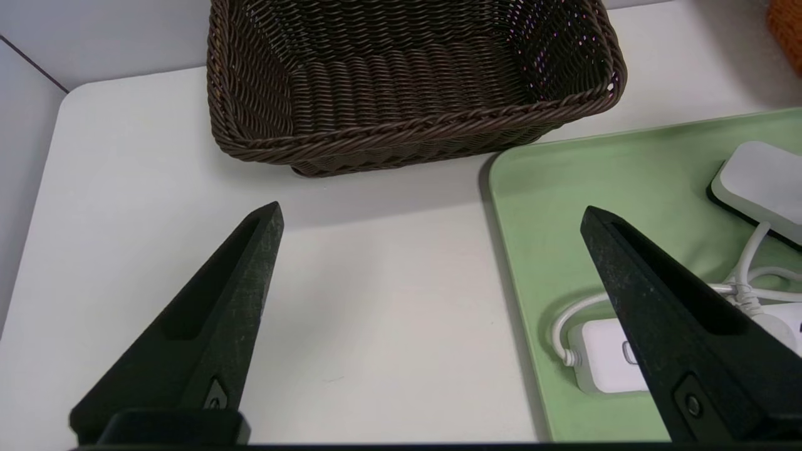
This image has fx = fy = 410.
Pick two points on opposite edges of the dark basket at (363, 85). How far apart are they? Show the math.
Actual size ≈ 29.4 cm
Edges: (208, 88), (623, 88)
Apparent size = 623 − 208 = 415 px
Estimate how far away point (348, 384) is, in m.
0.31
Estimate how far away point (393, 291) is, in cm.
33.2
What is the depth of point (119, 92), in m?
0.44
